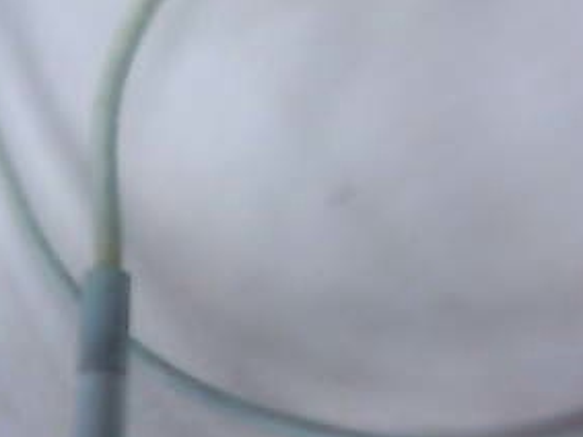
> At what distance from the camera does the spot at pixel [291, 38] appear?
16 centimetres.
> distance from camera to the spot at pixel [503, 50]?
About 15 centimetres from the camera.
> What's the as-the-crow-flies distance from the spot at pixel [355, 110] to the spot at pixel [145, 182]?
About 4 centimetres apart.
> Estimate the real-world distance between the spot at pixel [176, 11] and the spot at pixel [334, 5].
Around 3 centimetres.
> Length of the straight line joining the spot at pixel [503, 50] and the spot at pixel [291, 38]?
Looks like 4 centimetres.
> How far is the spot at pixel [334, 5] from where the picture was taken?
Around 16 centimetres.
> How far back from the lens is the spot at pixel [476, 139]?
Close to 15 centimetres.
